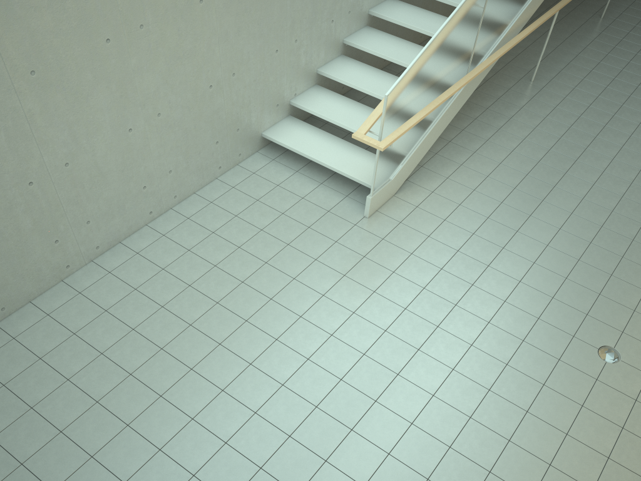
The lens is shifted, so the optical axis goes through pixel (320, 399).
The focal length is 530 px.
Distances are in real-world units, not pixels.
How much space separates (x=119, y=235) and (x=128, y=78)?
1276mm

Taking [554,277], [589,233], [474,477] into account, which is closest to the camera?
[474,477]

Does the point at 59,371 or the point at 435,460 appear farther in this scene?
the point at 59,371

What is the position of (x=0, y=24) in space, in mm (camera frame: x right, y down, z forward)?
(-1931, -2264, 3207)

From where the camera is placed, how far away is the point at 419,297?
4688mm

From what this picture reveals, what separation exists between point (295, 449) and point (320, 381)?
625 mm

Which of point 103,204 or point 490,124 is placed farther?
point 490,124

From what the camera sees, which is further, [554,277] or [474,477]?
[554,277]

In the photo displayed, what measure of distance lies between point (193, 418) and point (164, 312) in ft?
3.58

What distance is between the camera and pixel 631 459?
3.88 metres

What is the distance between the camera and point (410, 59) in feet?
19.1

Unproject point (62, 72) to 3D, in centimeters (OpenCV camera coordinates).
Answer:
(-177, -225, 366)

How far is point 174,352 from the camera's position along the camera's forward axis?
13.8 ft

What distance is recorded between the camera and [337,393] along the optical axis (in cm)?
407

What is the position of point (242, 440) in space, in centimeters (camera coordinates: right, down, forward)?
(-56, 29, 380)

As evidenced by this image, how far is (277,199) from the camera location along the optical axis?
5.35m

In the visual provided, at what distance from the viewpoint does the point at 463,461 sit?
12.5ft

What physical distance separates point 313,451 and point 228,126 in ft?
11.5

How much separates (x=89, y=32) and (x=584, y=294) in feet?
14.6

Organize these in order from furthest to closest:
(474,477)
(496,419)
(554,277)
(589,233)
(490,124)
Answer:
1. (490,124)
2. (589,233)
3. (554,277)
4. (496,419)
5. (474,477)

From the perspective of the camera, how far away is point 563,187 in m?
5.73

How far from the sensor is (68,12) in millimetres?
3485

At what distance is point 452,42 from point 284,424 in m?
3.81
